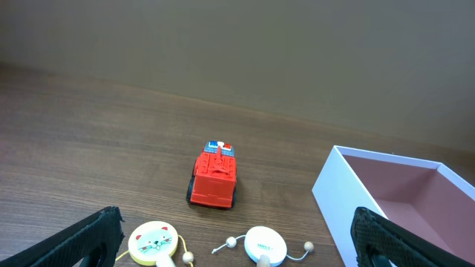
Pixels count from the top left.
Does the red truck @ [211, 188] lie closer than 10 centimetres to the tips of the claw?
No
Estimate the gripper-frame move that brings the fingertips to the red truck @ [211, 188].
3.0 centimetres left / 10.8 centimetres down / 15.3 centimetres forward
